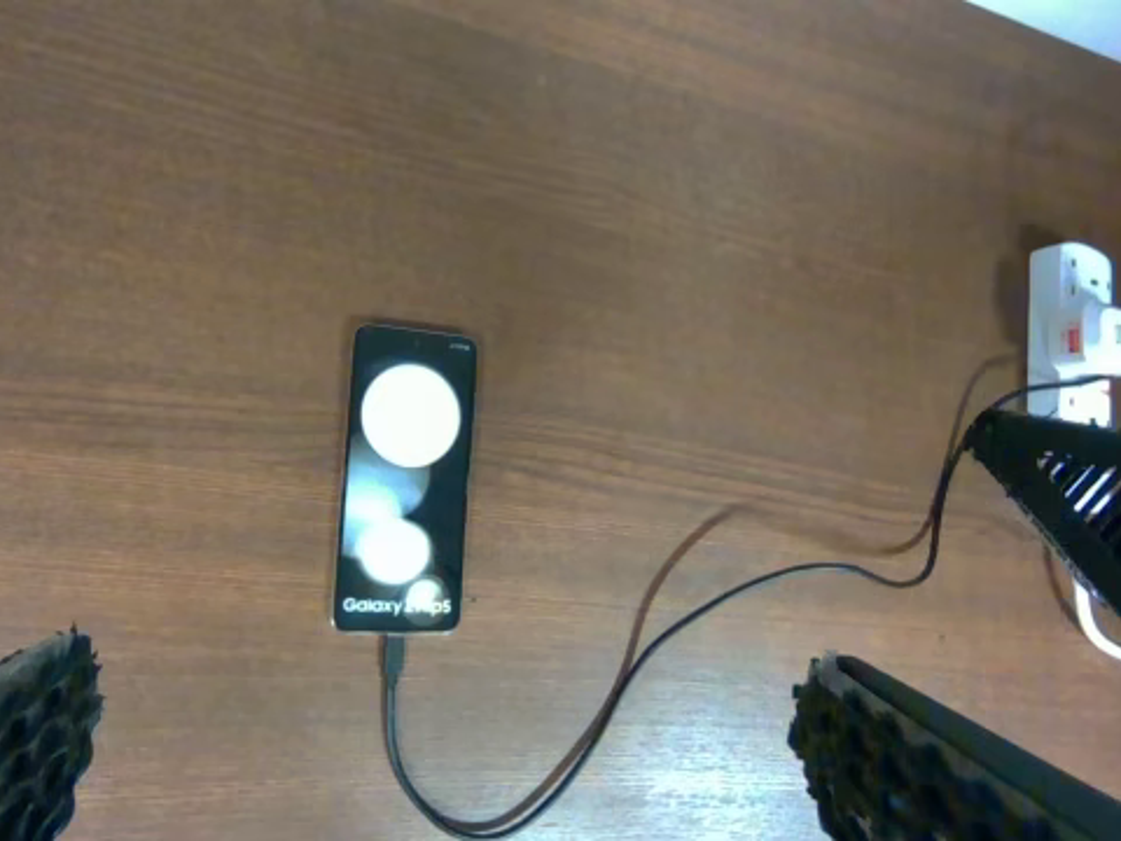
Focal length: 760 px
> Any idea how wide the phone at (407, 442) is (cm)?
6.9
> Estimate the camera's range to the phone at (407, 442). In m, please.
0.417
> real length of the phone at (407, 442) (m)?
0.165
